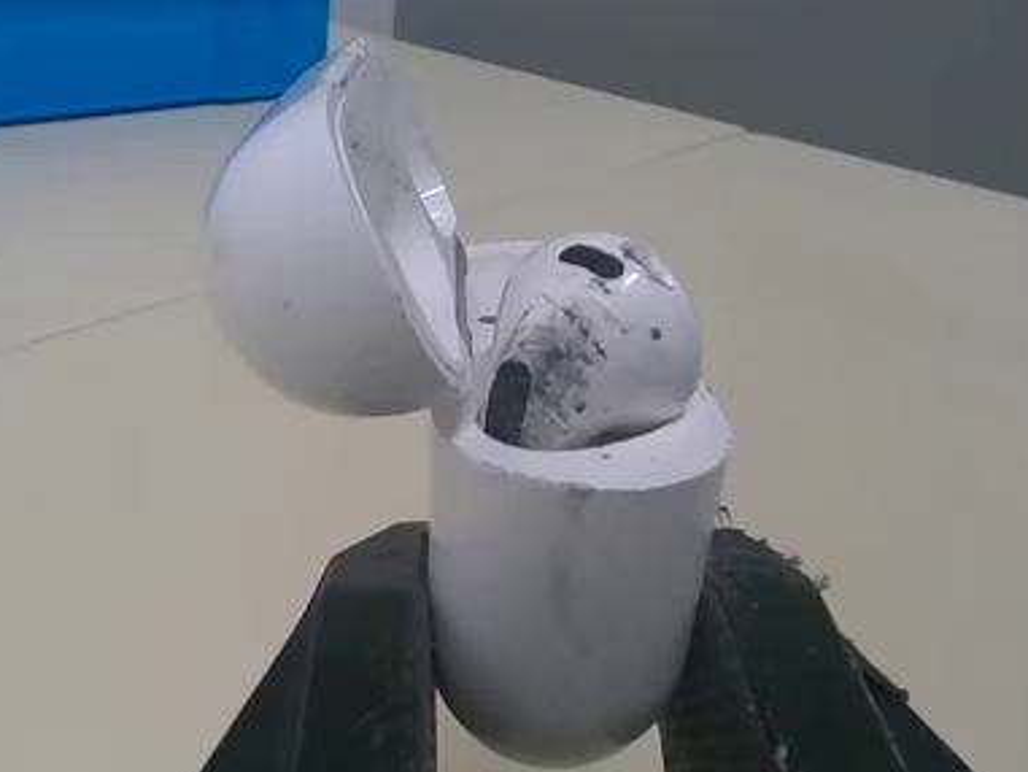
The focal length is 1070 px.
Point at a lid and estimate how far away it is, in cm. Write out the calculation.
Pixel: (338, 265)
Edges: (268, 111), (405, 411)
Span in the image = √((405 − 268)² + (411 − 111)²) = 330 px
Actual span ≈ 2.1 cm
Distance from the camera = focal length × actual span / span in the image = 1070 × 2.1 / 330 = 6.8 cm
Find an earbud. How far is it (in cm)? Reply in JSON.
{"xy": [597, 346], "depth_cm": 6.7}
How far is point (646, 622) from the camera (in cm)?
7.1
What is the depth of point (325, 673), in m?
0.066
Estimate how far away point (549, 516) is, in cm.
6.6
